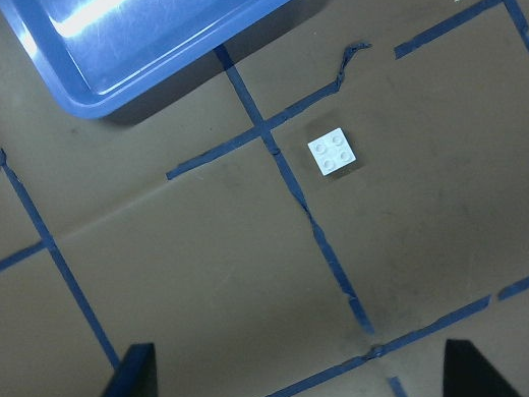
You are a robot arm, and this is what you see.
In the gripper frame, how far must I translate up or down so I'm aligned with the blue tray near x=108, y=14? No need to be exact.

Go 0.18 m up.

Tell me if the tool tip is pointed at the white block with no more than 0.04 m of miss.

No.

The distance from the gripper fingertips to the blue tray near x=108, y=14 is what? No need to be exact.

Distance is 0.38 m.

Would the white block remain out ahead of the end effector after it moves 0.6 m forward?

No.

